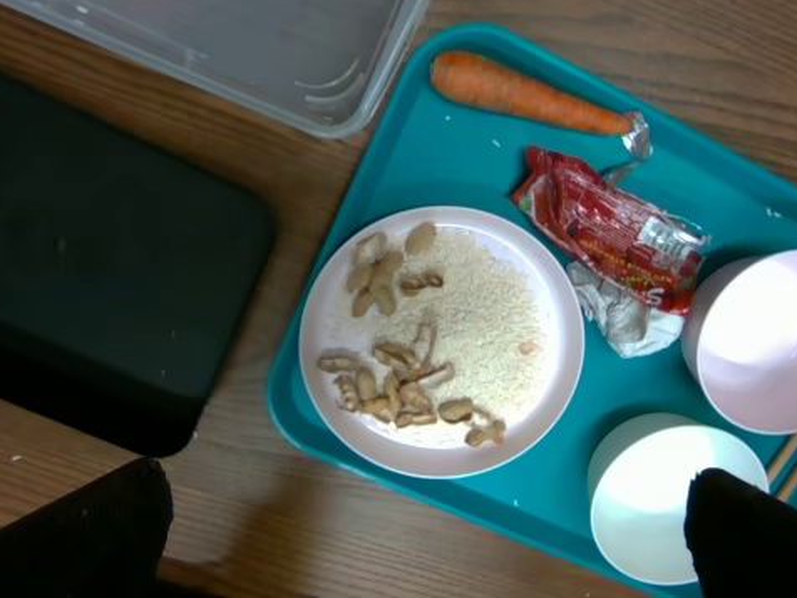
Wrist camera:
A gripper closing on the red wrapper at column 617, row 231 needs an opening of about two inches.
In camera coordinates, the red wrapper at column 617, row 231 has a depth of fourteen inches.
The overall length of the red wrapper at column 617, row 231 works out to five inches.
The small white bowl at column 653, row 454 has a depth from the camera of fifteen inches.
